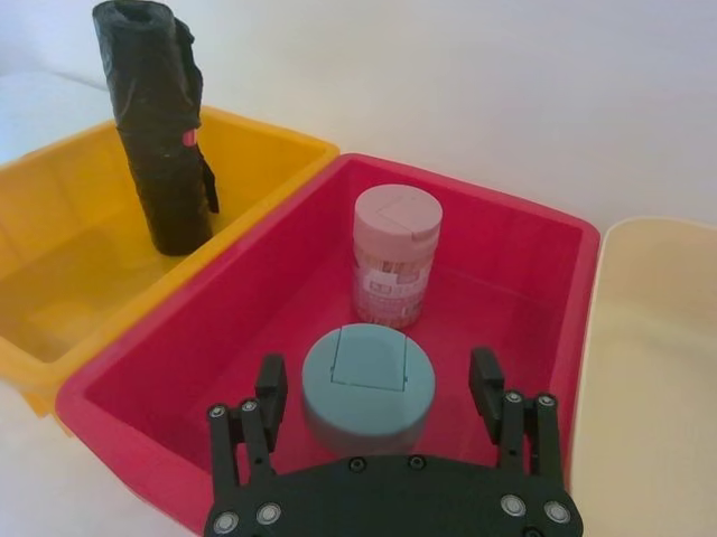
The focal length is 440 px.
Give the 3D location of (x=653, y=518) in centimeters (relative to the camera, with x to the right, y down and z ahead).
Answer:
(14.3, 12.0, 21.0)

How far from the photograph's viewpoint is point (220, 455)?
13.5cm

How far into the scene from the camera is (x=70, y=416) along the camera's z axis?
16.1cm

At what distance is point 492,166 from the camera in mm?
370

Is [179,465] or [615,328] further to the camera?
[615,328]

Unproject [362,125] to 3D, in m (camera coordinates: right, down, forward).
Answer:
(0.007, -0.133, 0.408)

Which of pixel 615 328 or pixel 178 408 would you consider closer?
pixel 178 408

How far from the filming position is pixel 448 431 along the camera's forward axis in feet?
0.780

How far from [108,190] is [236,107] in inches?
7.08

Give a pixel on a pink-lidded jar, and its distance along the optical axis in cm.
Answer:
[394,254], 24.1 cm

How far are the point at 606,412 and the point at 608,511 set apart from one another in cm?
5.7

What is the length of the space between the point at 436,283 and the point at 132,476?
0.751 feet

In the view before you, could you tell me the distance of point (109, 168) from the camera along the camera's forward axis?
34.5 centimetres

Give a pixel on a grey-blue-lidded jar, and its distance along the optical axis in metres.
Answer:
(368,380), 0.160 metres

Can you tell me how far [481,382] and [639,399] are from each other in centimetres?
16.0

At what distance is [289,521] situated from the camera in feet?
0.323

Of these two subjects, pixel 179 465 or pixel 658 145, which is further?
pixel 658 145

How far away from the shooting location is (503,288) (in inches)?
12.53

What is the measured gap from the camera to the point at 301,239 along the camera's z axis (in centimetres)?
28.8
